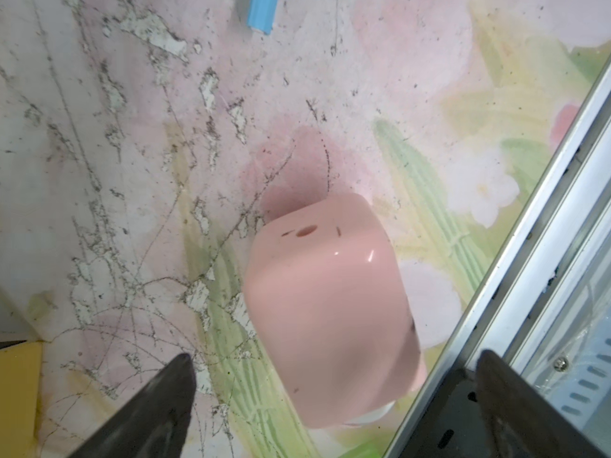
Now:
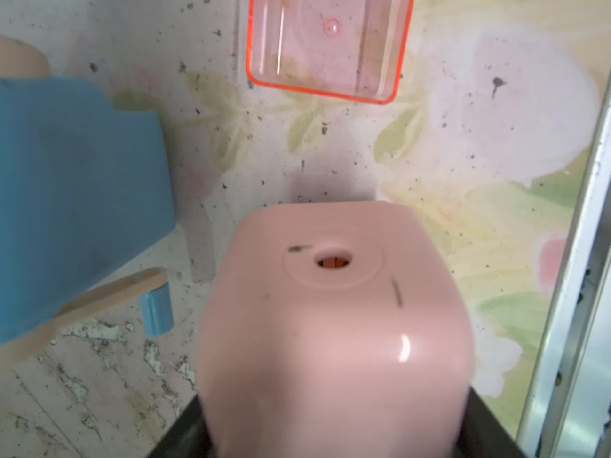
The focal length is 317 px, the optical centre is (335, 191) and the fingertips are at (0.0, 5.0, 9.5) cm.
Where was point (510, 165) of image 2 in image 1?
[563, 27]
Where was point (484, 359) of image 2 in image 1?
[490, 192]
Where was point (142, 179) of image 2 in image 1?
out of view
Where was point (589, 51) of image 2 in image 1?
out of view
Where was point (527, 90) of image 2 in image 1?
out of view
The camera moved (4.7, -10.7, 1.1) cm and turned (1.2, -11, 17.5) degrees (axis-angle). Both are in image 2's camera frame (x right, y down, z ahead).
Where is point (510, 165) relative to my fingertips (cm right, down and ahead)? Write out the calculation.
In image 1: (563, 27)
Lens distortion: small
Corrected for the turn = (563, 27) rotated by (-1.2, 11, -17.5) degrees = (593, -69)
Parallax in y = -69 − 165 = -234 px
Pixels from centre = -69 − 191 = -260 px
Depth = (focal length × move down − pixels from centre × move ahead) / parallax = (317 × (-10.7) − (-260) × 1.1) / (-234) = (-3391.9 − (-286)) / (-234) = -3105.9 / (-234) = 13.3 cm
Right of the camera = (x − centre x) × depth / focal length = (510 − 335) × 13.3 / 317 = 7.3 cm
Down from the camera = (y − centre y) × depth / focal length = (165 − 191) × 13.3 / 317 = -1.1 cm
From the fingertips = (right, down, depth) − fingertips = (7.3, -1.1, 13.3) − (0.0, 5.0, 9.5) = (7.3, -6.1, 3.8) cm
If I closed now, would that point be between the fingertips? no
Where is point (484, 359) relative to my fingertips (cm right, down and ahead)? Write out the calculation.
In image 1: (490, 192)
Lens distortion: small
Corrected for the turn = (490, 192) rotated by (-1.2, 11, -17.5) degrees = (566, 137)
Parallax in y = 137 − 359 = -222 px
Pixels from centre = 137 − 191 = -54 px
Depth = (focal length × move down − pixels from centre × move ahead) / parallax = (317 × (-10.7) − (-54) × 1.1) / (-222) = (-3391.9 − (-59.4)) / (-222) = -3332.5 / (-222) = 15.0 cm
Right of the camera ≈ 7.1 cm
Down from the camera ≈ 7.5 cm
From the fingertips = (right, down, depth) − fingertips = (7.1, 7.5, 15.0) − (0.0, 5.0, 9.5) = (7.1, 2.5, 5.5) cm
If I closed now, would that point be between the fingertips? no
